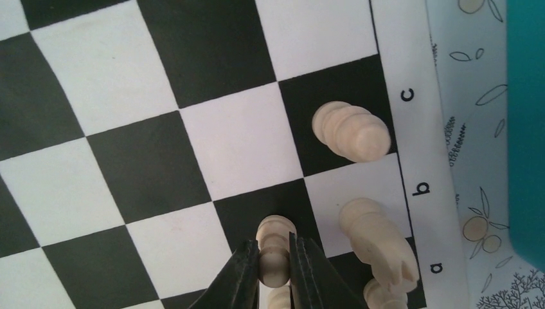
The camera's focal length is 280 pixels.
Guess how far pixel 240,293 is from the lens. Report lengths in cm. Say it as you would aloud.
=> Six centimetres
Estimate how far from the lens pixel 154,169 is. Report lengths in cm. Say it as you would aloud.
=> Eleven centimetres
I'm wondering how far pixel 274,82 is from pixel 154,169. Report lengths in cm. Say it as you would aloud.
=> Six centimetres
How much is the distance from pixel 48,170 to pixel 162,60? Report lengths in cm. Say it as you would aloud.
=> Six centimetres
